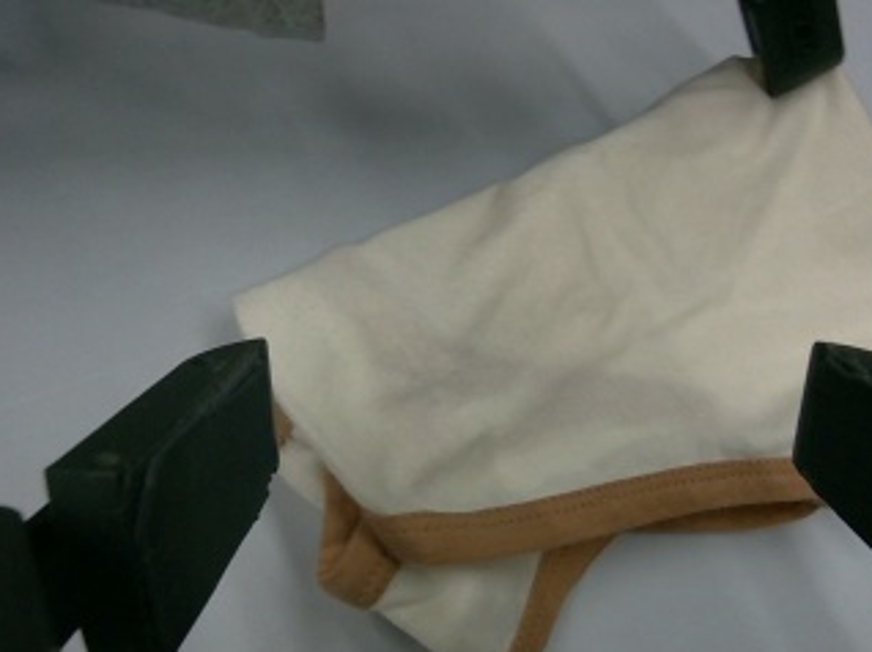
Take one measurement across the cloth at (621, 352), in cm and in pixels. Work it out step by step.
Actual span ≈ 12.2 cm
Edge pixels: (535, 172), (707, 530)
Apparent span = √((707 - 535)² + (530 - 172)²) = 397 px
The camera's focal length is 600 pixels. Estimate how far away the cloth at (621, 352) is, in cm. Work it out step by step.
Depth = focal length · actual span / apparent span = 600 · 12.2 / 397 = 18.4 cm
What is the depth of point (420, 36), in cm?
24.1
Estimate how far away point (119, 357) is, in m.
0.165
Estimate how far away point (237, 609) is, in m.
0.143
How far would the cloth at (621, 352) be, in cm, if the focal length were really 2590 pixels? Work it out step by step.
Depth = focal length · actual span / apparent span = 2590 · 12.2 / 397 = 79.6 cm
